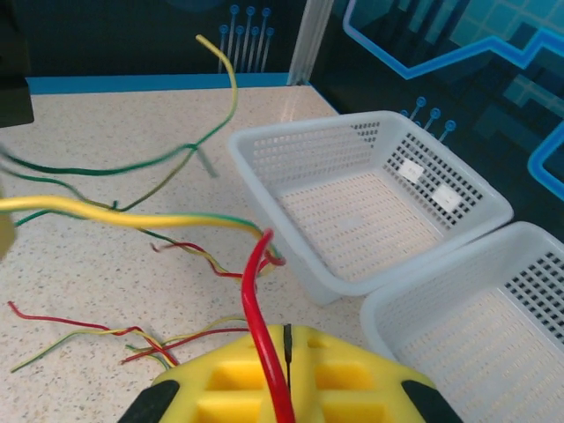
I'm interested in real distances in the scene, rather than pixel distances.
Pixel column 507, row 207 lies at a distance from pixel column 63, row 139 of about 65 cm.
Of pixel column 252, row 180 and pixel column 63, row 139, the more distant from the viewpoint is pixel column 63, row 139.
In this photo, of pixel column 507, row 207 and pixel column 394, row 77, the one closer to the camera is pixel column 507, row 207.
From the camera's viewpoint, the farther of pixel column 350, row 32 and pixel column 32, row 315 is pixel column 350, row 32.
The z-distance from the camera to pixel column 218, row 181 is 53 cm.
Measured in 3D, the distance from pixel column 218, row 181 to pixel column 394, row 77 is 39 cm.
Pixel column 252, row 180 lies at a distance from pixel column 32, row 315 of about 26 cm.
